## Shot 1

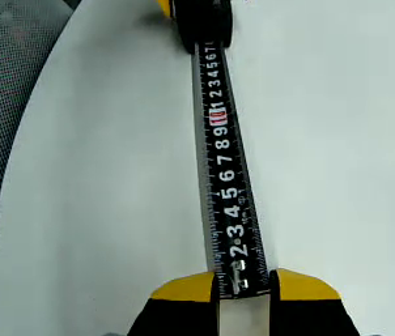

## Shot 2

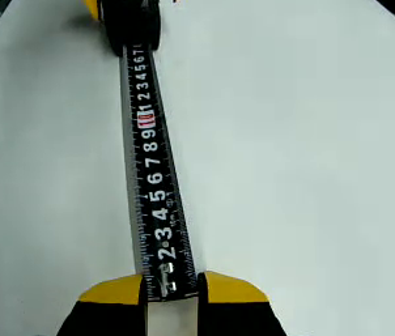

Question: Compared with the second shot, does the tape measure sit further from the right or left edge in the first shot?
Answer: Left

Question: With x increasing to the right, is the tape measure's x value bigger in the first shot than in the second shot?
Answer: Yes

